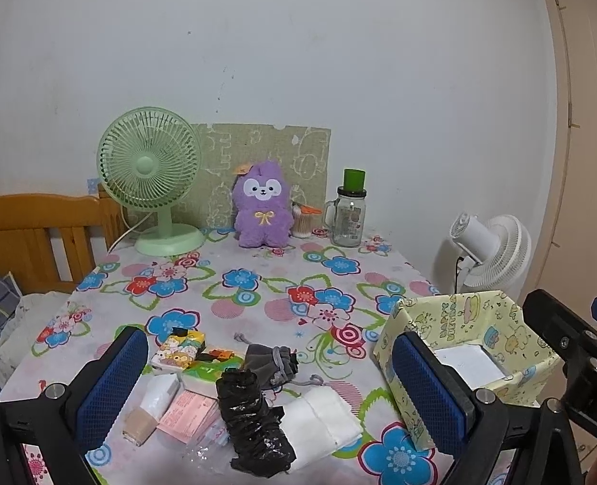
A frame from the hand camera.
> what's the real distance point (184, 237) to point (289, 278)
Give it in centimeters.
28.3
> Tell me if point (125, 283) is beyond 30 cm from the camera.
yes
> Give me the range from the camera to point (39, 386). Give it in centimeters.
22.8
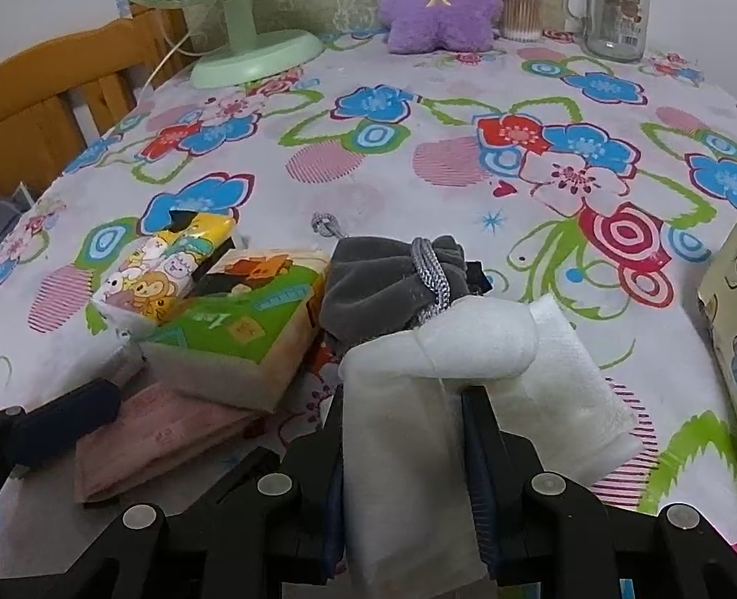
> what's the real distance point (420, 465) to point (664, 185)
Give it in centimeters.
25.1
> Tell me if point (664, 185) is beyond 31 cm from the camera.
no
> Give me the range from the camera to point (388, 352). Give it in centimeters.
10.5
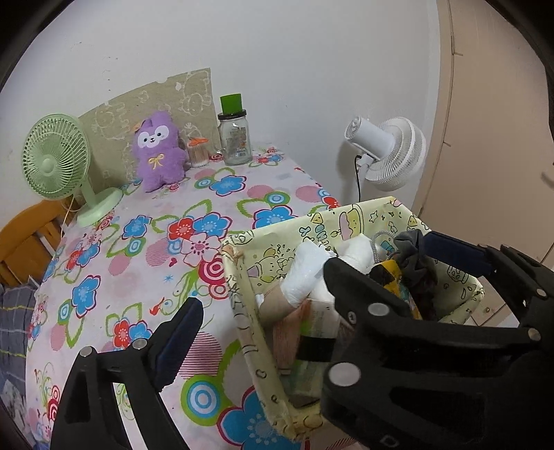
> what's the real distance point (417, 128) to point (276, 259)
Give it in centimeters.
69.4
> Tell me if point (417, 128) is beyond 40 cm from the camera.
yes
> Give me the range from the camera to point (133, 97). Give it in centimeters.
39.3
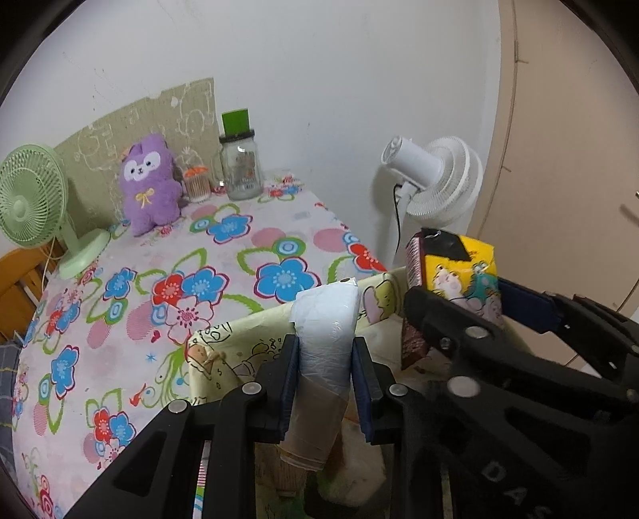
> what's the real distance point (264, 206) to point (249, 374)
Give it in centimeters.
36.2
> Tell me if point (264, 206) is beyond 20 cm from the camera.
yes
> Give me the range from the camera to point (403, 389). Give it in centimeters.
7.2
